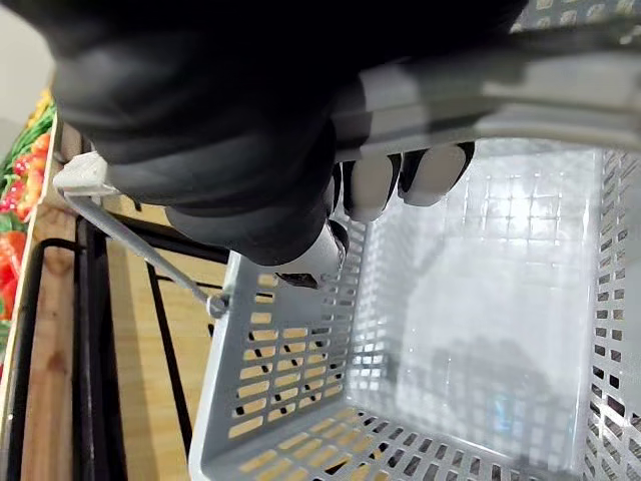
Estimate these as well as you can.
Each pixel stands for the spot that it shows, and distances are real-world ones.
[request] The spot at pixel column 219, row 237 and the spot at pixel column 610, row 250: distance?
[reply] 30.2 cm
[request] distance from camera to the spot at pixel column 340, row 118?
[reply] 6.7 cm
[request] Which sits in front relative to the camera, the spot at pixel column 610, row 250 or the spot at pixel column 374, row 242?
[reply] the spot at pixel column 610, row 250
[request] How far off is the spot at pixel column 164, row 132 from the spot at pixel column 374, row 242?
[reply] 32.6 cm
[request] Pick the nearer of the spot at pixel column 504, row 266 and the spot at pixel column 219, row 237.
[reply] the spot at pixel column 219, row 237
